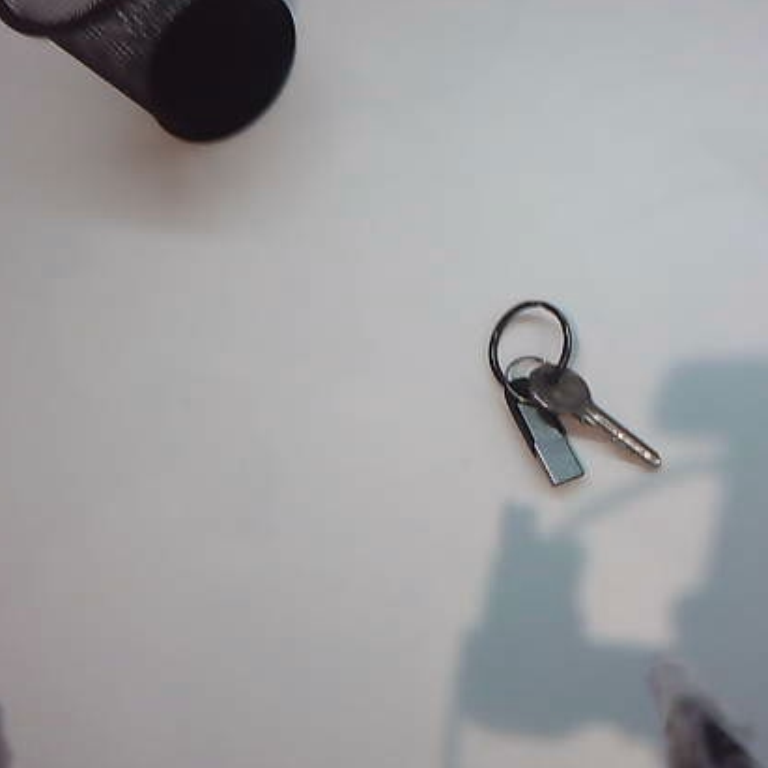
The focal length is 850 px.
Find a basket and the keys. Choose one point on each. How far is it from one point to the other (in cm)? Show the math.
Basket: at (148, 19), depth ≈ 33.4 cm
Keys: at (550, 393), depth ≈ 30.8 cm
Gap in the image plane ≈ 21.1 cm
Depth gap = 33.4 - 30.8 = 2.6 cm
Straight-line distance = √(gap in the image plane² + depth gap²) = √(21.1² + 2.6²) = 21.3 cm
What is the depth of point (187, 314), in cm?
38.7
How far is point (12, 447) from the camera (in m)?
0.411
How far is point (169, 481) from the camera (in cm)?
37.1
